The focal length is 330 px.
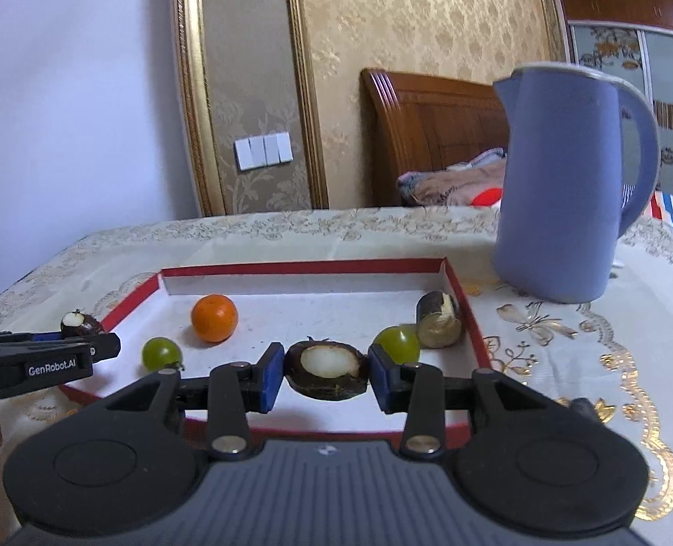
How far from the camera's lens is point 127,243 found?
22.11 inches

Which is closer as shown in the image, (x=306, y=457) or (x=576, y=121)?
(x=306, y=457)

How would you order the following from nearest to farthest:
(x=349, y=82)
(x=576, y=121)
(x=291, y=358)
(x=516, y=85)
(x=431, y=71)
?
(x=291, y=358) → (x=576, y=121) → (x=516, y=85) → (x=349, y=82) → (x=431, y=71)

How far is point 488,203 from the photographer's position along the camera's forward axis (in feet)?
2.847

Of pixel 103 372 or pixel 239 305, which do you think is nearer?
pixel 103 372

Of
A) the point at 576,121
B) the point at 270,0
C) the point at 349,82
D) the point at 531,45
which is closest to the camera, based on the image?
the point at 576,121

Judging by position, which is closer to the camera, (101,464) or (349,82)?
(101,464)

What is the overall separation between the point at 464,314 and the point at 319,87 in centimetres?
99.3

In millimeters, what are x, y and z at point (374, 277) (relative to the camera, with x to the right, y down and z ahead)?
(36, 4, 315)

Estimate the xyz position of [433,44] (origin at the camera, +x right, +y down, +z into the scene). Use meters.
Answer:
(0.438, -1.010, 1.161)

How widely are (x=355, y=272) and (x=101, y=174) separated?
0.853 metres

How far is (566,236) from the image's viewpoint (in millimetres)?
253

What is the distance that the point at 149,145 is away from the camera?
2.614 ft

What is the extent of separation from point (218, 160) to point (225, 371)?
0.885 meters

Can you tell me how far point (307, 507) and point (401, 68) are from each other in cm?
140.2

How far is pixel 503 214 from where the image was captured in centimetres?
32.2

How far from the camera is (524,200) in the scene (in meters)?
0.280

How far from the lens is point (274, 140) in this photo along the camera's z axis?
2.998 ft

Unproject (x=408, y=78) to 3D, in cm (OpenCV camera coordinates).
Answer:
(28.3, -75.0, 109.2)

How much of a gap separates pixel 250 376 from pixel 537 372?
0.679 feet

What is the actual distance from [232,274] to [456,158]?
47.27 inches

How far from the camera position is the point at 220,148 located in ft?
2.759

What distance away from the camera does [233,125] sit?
0.838 meters
